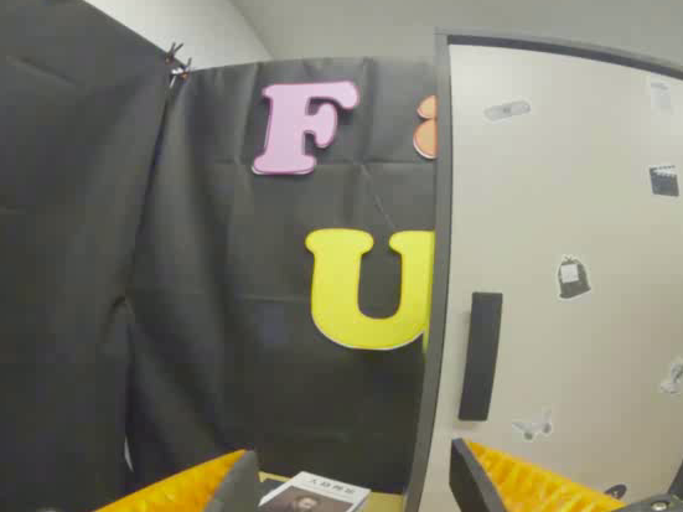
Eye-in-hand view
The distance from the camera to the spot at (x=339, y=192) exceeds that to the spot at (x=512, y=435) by 70.1cm.
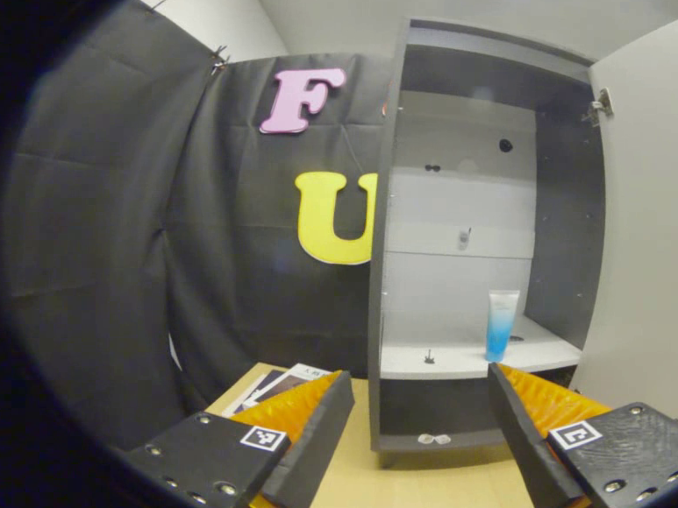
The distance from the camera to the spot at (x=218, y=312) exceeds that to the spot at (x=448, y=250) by 33.7cm.
